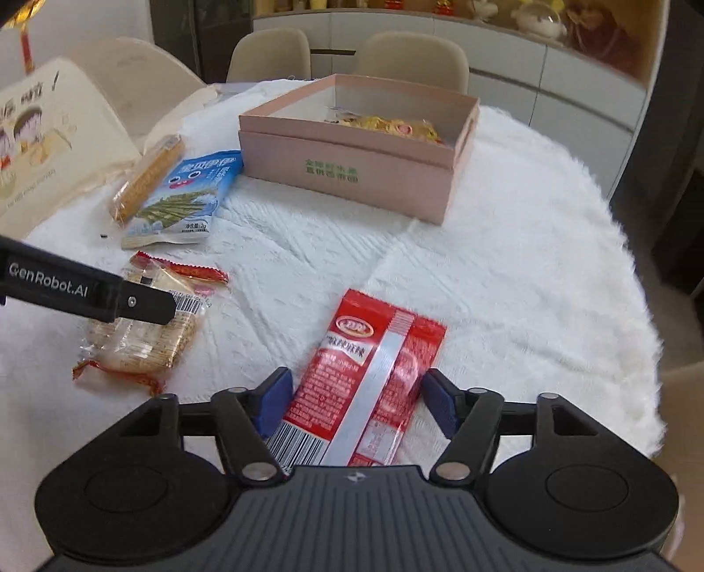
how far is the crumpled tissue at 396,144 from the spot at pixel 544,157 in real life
This image doesn't seem to have a crumpled tissue in it.
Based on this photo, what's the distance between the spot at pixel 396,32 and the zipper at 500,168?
I'd need a view that shows the zipper, and this one doesn't.
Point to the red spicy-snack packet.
370,379
